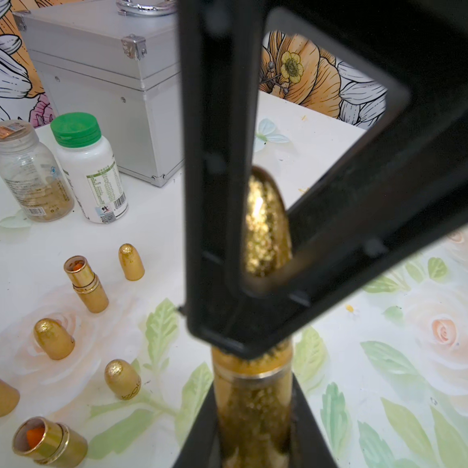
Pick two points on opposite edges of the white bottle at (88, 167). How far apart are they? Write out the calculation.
True size ≈ 4.9 cm
Endpoints: (68, 177), (113, 155)
Size in the image = √((113 − 68)² + (177 − 155)²) = 50 px
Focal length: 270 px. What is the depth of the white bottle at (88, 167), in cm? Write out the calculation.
Distance from the camera = focal length × true size / size in the image = 270 × 4.9 / 50 = 26.5 cm
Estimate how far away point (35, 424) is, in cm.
15.4
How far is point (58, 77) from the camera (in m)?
0.323
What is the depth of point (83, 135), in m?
0.261
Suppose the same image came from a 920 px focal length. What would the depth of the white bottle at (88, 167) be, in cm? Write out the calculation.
Distance from the camera = focal length × true size / size in the image = 920 × 4.9 / 50 = 90.2 cm
